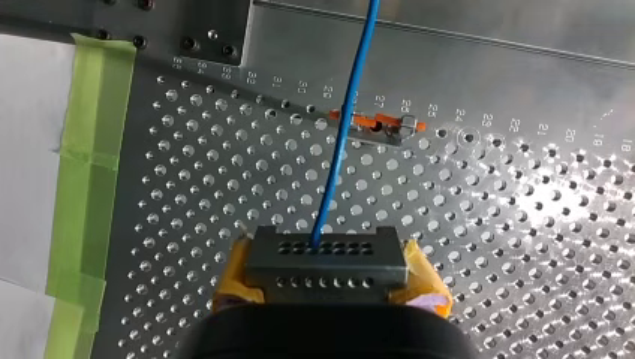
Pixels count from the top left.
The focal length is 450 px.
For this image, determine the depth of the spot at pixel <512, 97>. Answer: The camera is 13.0 inches from the spot at pixel <512, 97>.
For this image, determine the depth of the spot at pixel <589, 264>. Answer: The camera is 13.3 inches from the spot at pixel <589, 264>.
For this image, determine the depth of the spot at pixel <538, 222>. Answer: The camera is 13.3 inches from the spot at pixel <538, 222>.
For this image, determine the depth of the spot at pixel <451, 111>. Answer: The camera is 13.2 inches from the spot at pixel <451, 111>.
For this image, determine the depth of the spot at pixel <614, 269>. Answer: The camera is 13.2 inches from the spot at pixel <614, 269>.
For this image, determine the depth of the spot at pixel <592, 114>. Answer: The camera is 12.9 inches from the spot at pixel <592, 114>.
